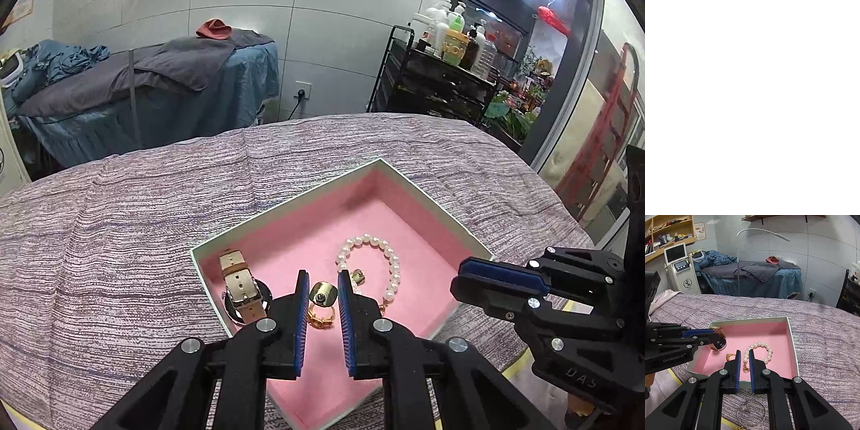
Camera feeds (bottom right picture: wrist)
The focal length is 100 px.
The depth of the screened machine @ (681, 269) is 98 centimetres.
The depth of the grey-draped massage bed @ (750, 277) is 76 centimetres.
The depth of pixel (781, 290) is 79 centimetres.
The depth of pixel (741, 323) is 25 centimetres.
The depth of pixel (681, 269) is 98 centimetres.
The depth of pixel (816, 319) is 26 centimetres.
